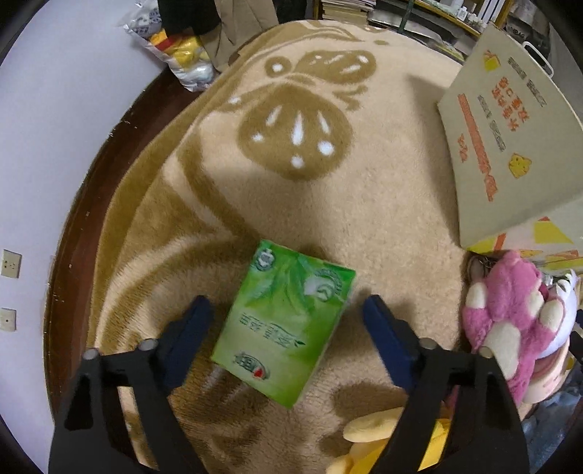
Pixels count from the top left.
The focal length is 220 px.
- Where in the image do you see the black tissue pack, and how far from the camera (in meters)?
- Not in frame.
- Find the depth of the surface at x=282, y=92. Report lengths in meters.
- Approx. 0.166 m.
- Where in the image can you see a green pack?
- x=284, y=325
- How far from the camera would you say the blanket seen at x=364, y=218 is in meters?
- Approx. 0.134 m.
- From this vantage point, how far off is the surface at x=319, y=383 in meters?
- Approx. 0.110 m.
